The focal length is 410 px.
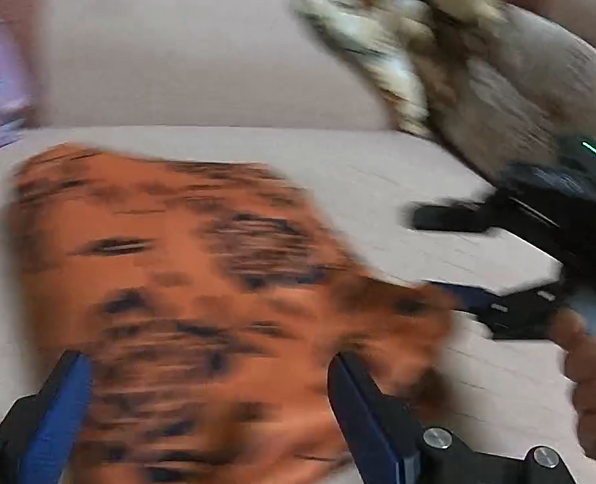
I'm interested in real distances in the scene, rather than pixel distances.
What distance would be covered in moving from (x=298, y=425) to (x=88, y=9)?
1.744ft

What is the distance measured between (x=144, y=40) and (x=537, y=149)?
0.66m

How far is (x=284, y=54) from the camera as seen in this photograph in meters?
0.59

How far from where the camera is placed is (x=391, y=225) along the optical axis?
0.46 meters

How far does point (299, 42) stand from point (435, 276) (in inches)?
16.51

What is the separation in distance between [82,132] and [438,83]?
0.65m

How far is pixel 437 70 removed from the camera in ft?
2.39

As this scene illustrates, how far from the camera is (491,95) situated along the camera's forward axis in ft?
2.27

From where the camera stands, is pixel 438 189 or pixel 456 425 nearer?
pixel 456 425

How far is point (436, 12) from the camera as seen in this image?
0.68m

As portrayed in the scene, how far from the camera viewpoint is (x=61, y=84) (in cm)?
42.5

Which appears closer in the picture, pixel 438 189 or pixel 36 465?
pixel 36 465

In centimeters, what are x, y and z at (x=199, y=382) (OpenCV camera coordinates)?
(-4.1, 6.1, 16.5)

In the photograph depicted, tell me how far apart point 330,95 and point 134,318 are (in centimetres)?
57.4

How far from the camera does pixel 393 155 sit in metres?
0.66

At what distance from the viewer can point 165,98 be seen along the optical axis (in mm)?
514

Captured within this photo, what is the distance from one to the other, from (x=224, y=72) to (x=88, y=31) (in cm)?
20.2

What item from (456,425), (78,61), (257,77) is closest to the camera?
(456,425)

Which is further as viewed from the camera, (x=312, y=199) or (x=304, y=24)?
(x=304, y=24)

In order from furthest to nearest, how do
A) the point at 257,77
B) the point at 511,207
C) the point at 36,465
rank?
the point at 257,77 → the point at 511,207 → the point at 36,465

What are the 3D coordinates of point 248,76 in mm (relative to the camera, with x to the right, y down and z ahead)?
(-65, -245, 568)

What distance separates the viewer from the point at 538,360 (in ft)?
1.16

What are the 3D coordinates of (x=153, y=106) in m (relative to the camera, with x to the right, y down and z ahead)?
(-0.190, -0.187, 0.510)
